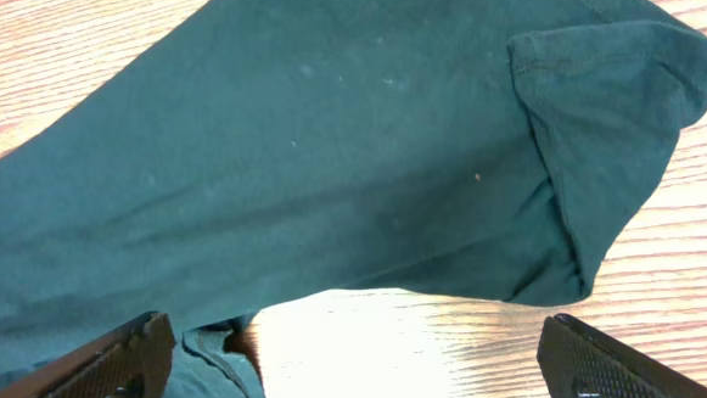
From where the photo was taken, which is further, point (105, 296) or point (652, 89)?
point (105, 296)

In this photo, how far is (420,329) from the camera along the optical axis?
0.247m

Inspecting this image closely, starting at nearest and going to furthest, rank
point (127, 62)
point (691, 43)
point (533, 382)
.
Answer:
point (691, 43) → point (533, 382) → point (127, 62)

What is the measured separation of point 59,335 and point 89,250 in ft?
0.217

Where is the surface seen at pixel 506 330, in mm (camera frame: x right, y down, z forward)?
(93, 79, 238)

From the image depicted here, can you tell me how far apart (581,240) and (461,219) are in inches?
2.65

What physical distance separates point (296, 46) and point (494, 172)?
14.4 centimetres

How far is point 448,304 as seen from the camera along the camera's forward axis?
24.3 cm

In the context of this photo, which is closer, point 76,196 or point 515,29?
point 515,29

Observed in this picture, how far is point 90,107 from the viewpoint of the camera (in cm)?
27.1

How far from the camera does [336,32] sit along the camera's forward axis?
0.240m

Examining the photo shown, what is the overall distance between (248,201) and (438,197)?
12.1 cm

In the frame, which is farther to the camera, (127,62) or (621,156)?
(127,62)

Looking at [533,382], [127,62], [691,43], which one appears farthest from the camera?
[127,62]

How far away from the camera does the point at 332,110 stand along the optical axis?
244 mm

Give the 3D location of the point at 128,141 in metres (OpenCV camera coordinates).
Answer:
(-0.153, -0.039, 0.267)

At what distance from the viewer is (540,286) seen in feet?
0.760

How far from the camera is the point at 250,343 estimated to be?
0.880ft

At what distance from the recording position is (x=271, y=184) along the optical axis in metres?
0.255

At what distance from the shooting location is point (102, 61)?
26.9 cm

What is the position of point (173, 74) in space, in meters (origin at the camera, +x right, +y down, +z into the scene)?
(-0.120, -0.083, 0.260)

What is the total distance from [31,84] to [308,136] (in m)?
0.210

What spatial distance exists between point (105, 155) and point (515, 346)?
11.65 inches
